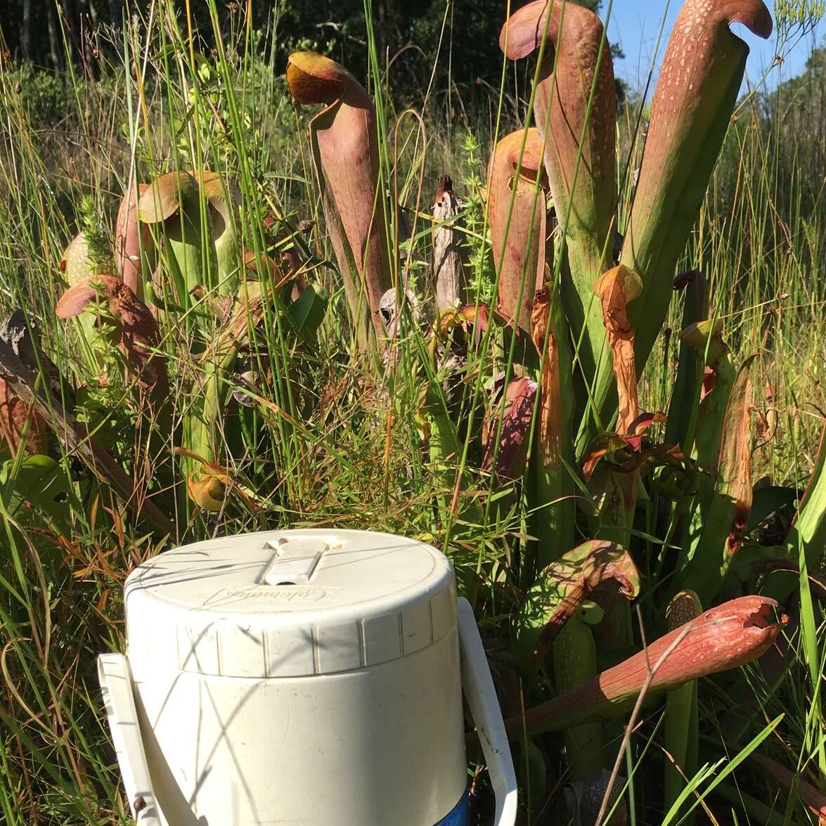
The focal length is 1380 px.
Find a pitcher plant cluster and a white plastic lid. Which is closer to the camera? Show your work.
Pitcher plant cluster: pixel (520, 372), depth ~ 79.9 cm
White plastic lid: pixel (288, 604), depth ~ 60.4 cm
Comparison: 60.4 < 79.9
Answer: white plastic lid
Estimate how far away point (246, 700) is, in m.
0.60
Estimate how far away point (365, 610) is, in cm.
60.0
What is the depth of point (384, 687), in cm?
61.8
